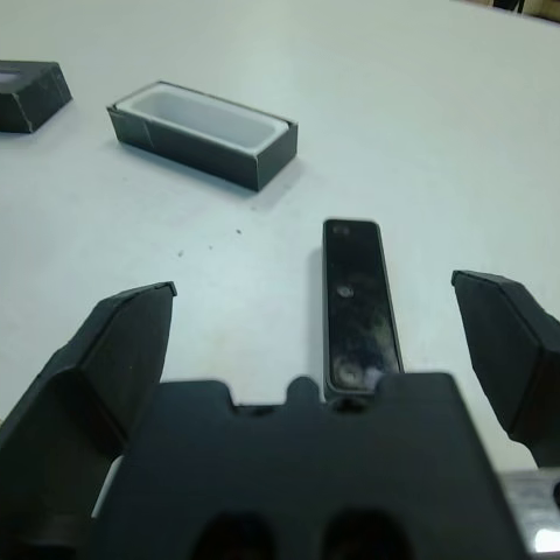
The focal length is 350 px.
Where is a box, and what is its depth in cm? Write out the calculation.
Position in the image: (215, 125)
Endpoints: (114, 103), (289, 161)
Span in the image = sqrt((289 - 114)^2 + (161 - 103)^2) = 184 px
Physical span ≈ 11.1 cm
Distance = focal length * physical span / span in the image = 350 * 11.1 / 184 = 21.1 cm
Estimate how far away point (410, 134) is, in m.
0.258
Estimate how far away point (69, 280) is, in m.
0.152
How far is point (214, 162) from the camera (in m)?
0.200
